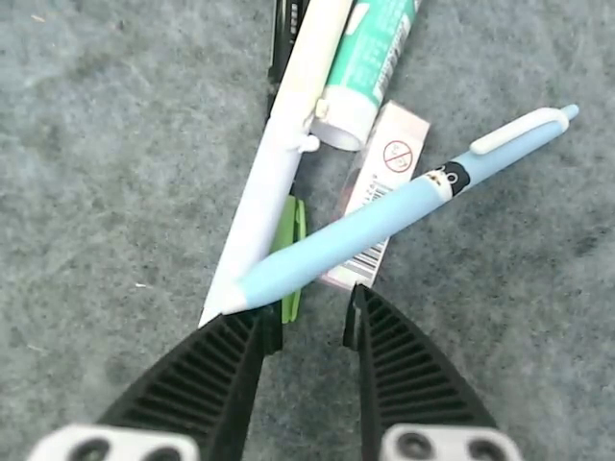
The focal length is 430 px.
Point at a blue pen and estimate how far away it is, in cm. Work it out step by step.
Position in the image: (404, 206)
Edge pixels: (389, 192), (408, 226)
Size in the image = √((408 - 389)² + (226 - 192)²) = 39 px
Physical size ≈ 1.1 cm
Distance from the camera = focal length · physical size / size in the image = 430 · 1.1 / 39 = 12.1 cm
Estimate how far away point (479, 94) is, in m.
0.152
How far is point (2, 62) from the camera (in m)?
0.128
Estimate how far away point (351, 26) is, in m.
0.130
